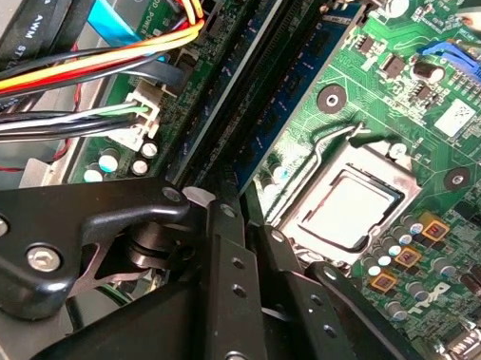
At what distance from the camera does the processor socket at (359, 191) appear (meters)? The camera is 0.169 metres from the processor socket at (359, 191).
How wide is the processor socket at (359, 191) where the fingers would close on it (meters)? Somewhere near 0.055 metres.
